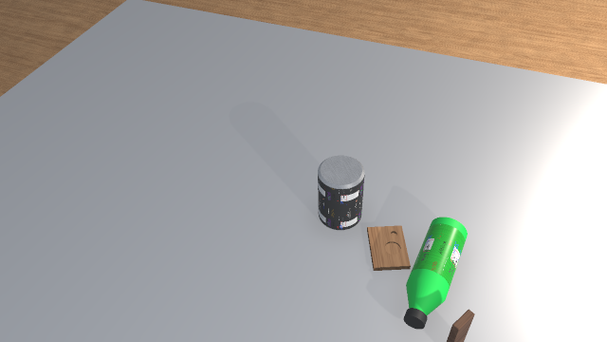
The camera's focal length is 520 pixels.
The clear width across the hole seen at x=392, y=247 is 26mm.
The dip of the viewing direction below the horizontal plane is 45 degrees.
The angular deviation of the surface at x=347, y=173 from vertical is 90 degrees.
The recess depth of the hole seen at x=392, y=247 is 3mm.
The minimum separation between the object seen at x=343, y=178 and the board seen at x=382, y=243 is 19mm.
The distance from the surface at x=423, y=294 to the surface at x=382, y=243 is 132mm.
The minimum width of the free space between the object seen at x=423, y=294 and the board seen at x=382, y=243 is 12mm.
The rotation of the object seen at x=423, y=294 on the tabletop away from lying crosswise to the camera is 64 degrees.
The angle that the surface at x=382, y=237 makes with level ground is 0 degrees.
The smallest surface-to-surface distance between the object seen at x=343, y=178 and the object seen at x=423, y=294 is 112mm.
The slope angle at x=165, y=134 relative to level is 0 degrees.
